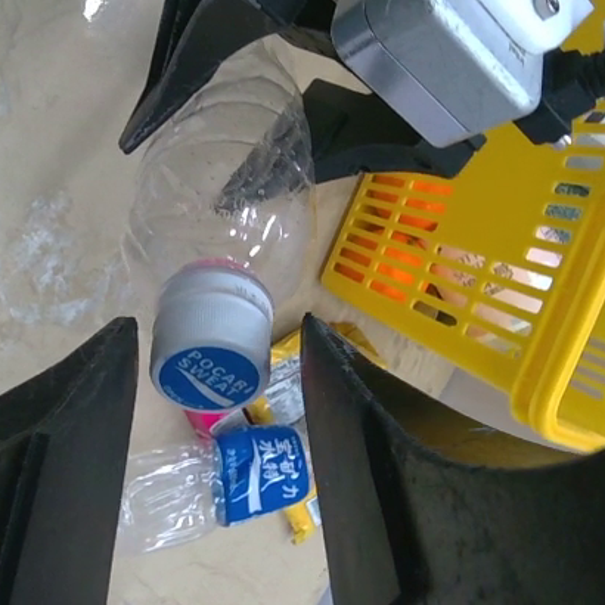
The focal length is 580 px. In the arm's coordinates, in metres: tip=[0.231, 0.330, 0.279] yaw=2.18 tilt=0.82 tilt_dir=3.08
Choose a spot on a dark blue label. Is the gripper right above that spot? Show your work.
Dark blue label: at (264, 475)
Going straight down, the gripper lands at: (217, 329)
Error right in the image ≈ 0.166 m
Error up in the image ≈ -0.223 m
Image right, in the arm's axes = (cos(yaw), sin(yaw)) = (cos(2.18), sin(2.18)) = (-0.572, 0.820)
Image up, in the arm's axes = (-sin(yaw), cos(yaw)) = (-0.820, -0.572)
Move = error right × image right + error up × image up = 0.166 × (-0.572, 0.820) + (-0.223) × (-0.820, -0.572) = (0.088, 0.264) m
New position = tip + move = (0.231, 0.330) + (0.088, 0.264) = (0.319, 0.594) m
Length of the move = √(0.088² + 0.264²) = 0.278 m
Lined up (within 0.02 m)? 0.278 ≥ 0.02, so no
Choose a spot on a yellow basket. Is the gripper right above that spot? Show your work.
Yellow basket: at (511, 266)
Going straight down, the gripper lands at: (217, 329)
Error right in the image ≈ 0.283 m
Error up in the image ≈ -0.047 m (as if seen from straight overhead; perspective puts the point's pixel above the landing spot)
Image right, in the arm's axes = (cos(yaw), sin(yaw)) = (cos(2.18), sin(2.18)) = (-0.572, 0.820)
Image up, in the arm's axes = (-sin(yaw), cos(yaw)) = (-0.820, -0.572)
Move = error right × image right + error up × image up = 0.283 × (-0.572, 0.820) + (-0.047) × (-0.820, -0.572) = (-0.123, 0.259) m
New position = tip + move = (0.231, 0.330) + (-0.123, 0.259) = (0.108, 0.589) m
Length of the move = √((-0.123)² + 0.259²) = 0.287 m
Lined up (within 0.02 m)? 0.287 ≥ 0.02, so no
